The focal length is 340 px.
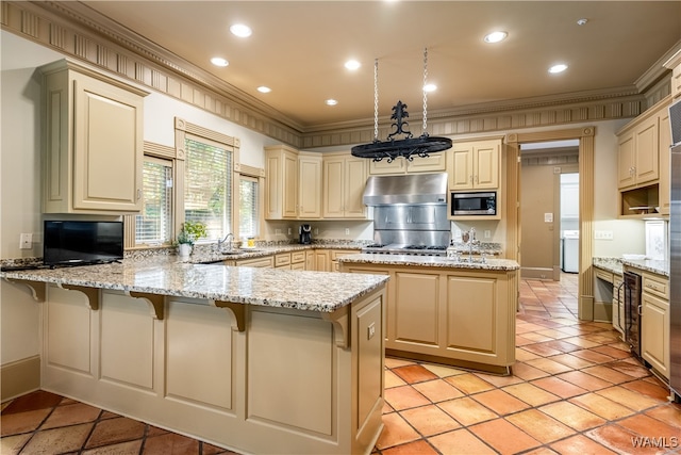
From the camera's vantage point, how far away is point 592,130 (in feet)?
14.8

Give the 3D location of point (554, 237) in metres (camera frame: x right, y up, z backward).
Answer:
(4.65, -0.21, -7.47)

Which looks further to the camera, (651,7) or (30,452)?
(651,7)

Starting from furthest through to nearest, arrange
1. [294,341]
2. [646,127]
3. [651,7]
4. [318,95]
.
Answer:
[318,95]
[646,127]
[651,7]
[294,341]

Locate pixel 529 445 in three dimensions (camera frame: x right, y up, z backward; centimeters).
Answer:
(108, -124, -196)

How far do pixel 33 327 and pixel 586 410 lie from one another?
4.02 m

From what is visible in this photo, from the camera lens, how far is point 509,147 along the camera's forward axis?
497cm

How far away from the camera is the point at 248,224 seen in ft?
16.7

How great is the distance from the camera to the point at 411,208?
550 centimetres

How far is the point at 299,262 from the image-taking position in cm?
515

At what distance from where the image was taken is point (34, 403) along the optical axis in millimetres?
2404

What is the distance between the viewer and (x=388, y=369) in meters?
3.00

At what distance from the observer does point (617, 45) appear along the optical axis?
3234mm

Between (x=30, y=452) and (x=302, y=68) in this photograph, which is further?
(x=302, y=68)

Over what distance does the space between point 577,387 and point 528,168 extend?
607 centimetres

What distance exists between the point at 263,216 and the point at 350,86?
7.43ft

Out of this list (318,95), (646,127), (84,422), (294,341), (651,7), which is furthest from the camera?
(318,95)

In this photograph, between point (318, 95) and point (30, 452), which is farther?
point (318, 95)

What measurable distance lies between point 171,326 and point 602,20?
13.2ft

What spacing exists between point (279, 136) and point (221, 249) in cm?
228

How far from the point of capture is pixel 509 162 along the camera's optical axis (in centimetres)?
496

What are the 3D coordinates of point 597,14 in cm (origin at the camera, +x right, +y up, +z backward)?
(206, 171, -276)

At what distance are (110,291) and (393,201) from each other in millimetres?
3757
